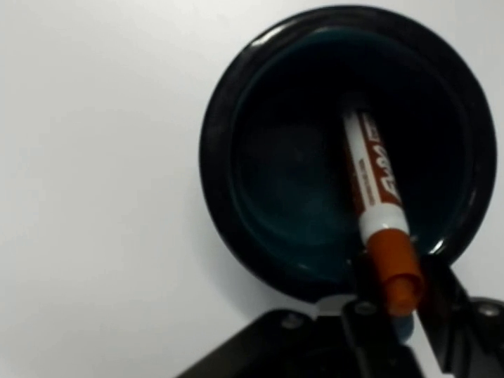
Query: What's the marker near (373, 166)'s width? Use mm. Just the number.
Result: 15
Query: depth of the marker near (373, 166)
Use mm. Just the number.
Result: 179
